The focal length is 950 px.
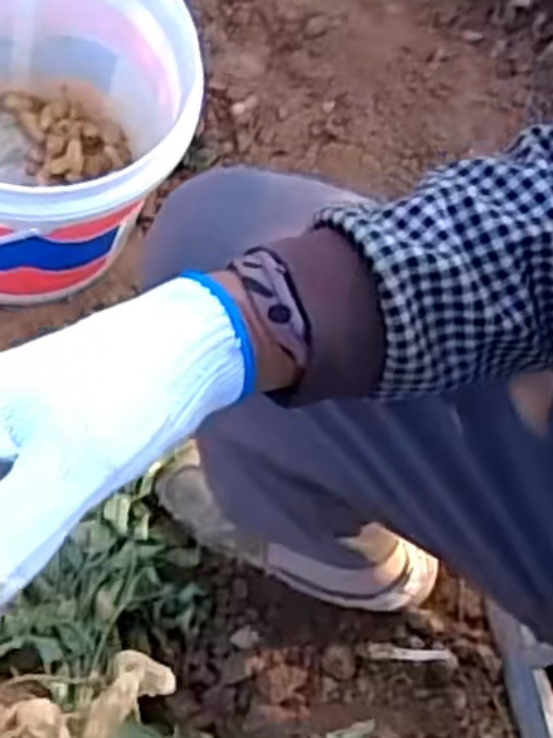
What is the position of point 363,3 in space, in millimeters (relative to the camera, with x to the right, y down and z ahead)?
(94, -392, 988)

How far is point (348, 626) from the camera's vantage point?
31.45 inches

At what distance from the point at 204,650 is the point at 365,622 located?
0.142 metres

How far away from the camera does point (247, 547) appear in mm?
770

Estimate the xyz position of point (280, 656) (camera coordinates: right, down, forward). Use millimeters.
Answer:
(3, 233, 797)

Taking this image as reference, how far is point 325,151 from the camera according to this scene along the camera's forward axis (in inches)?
36.72

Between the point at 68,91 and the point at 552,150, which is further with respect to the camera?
the point at 68,91

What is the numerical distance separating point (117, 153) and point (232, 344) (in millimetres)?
620

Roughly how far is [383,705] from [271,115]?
22.15 inches

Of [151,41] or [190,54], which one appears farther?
[151,41]

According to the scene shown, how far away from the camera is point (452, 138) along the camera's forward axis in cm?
94.6

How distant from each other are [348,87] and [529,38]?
0.235m

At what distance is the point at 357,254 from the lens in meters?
0.367

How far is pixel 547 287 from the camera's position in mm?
392

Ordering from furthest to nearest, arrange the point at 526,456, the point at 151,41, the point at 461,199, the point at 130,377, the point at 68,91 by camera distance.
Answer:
the point at 68,91
the point at 151,41
the point at 526,456
the point at 461,199
the point at 130,377

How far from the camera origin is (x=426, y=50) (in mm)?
999

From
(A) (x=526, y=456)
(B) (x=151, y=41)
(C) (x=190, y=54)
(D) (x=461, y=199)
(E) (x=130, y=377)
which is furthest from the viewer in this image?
(B) (x=151, y=41)

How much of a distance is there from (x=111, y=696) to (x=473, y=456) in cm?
24.4

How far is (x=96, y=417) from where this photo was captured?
316 millimetres

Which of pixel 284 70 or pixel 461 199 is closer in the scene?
pixel 461 199

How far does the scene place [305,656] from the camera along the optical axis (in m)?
0.797

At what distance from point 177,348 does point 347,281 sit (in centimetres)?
7.6

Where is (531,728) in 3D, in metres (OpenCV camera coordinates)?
(0.195, 0.273, 0.760)
